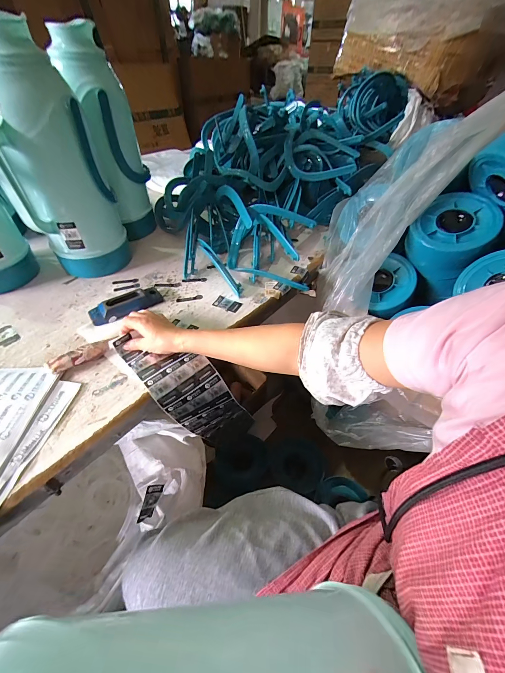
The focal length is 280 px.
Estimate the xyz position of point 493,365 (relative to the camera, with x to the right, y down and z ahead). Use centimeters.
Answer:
(15.2, 1.8, 17.7)

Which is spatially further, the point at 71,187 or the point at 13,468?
the point at 71,187

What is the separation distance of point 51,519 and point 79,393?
28.4cm

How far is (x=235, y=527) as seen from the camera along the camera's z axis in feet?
1.21

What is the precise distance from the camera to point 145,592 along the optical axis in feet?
1.01

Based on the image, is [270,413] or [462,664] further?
[270,413]

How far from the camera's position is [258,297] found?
59.3 cm

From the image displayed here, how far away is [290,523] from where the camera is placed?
1.231ft

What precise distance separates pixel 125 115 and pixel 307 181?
0.46m

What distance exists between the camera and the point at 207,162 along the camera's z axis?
0.92 metres

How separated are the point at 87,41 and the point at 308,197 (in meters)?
0.57

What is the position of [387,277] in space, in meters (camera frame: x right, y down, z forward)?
(0.303, -0.134, 0.633)

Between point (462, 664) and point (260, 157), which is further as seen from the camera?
point (260, 157)

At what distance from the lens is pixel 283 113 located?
69.1 centimetres

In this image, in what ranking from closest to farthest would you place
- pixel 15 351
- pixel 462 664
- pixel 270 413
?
1. pixel 462 664
2. pixel 15 351
3. pixel 270 413

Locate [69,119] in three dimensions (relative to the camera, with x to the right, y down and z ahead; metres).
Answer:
(-0.298, -0.354, 0.458)

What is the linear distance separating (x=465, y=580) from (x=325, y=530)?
0.24 metres

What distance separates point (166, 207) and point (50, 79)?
37.6 centimetres

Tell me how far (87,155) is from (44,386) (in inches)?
16.27

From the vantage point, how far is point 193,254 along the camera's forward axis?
25.13 inches

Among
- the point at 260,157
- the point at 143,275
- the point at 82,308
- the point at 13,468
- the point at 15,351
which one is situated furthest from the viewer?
the point at 260,157

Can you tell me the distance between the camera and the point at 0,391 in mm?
407

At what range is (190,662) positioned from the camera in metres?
0.17
